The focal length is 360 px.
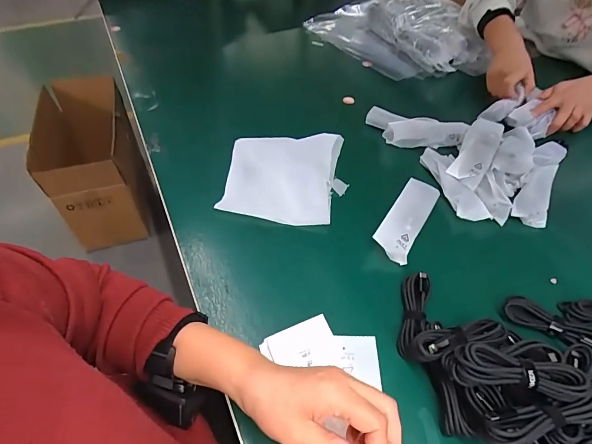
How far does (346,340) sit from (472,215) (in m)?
0.276

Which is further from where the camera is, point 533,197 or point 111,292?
point 533,197

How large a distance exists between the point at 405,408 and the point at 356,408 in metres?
0.139

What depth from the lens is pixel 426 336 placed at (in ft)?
1.201

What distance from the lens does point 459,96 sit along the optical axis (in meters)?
0.783

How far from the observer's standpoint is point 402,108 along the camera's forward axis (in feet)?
2.605

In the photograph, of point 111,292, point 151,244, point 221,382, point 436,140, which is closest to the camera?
point 221,382

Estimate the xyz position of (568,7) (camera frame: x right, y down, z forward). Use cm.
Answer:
(55.5, -43.5, 74.1)

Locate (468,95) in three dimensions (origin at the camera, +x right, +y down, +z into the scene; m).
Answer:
(0.366, -0.271, 0.775)

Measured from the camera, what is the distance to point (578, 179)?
0.810 meters

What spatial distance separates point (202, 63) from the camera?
1084 millimetres

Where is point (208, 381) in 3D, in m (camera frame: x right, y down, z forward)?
(-0.077, 0.140, 0.318)

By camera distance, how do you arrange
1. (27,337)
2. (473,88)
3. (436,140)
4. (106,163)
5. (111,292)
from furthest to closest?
(106,163) > (473,88) > (436,140) > (111,292) > (27,337)

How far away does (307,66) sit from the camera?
1109 mm

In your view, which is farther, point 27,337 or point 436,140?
point 436,140

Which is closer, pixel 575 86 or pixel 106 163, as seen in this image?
pixel 575 86

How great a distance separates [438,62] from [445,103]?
8.6cm

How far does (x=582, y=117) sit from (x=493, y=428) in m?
0.598

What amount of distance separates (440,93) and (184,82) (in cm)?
85.3

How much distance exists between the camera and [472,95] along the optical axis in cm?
77.2

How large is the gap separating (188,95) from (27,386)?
1.269 metres

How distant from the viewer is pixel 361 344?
1.273ft

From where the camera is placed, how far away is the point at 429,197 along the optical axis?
0.544 m
